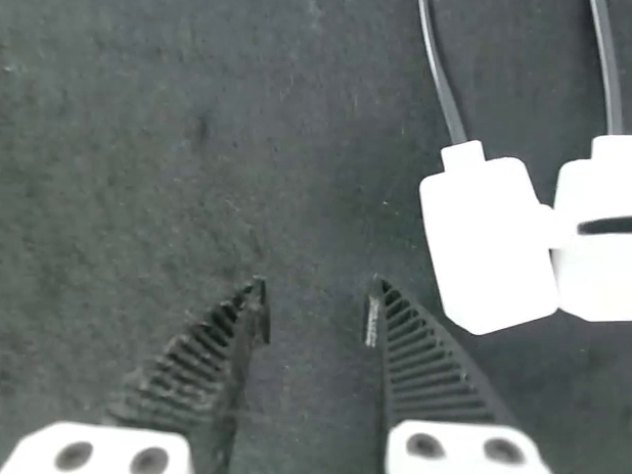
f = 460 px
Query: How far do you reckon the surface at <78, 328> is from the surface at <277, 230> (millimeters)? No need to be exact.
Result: A string stretched from the surface at <78, 328> to the surface at <277, 230> would measure 73mm.
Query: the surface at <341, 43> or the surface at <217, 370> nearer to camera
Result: In the comparison between the surface at <341, 43> and the surface at <217, 370>, the closer to the camera is the surface at <217, 370>.
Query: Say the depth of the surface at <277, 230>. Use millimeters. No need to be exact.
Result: The estimated depth of the surface at <277, 230> from the camera is 150mm.
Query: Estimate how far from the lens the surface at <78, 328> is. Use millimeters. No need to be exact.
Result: The camera sees the surface at <78, 328> at a depth of 153mm.
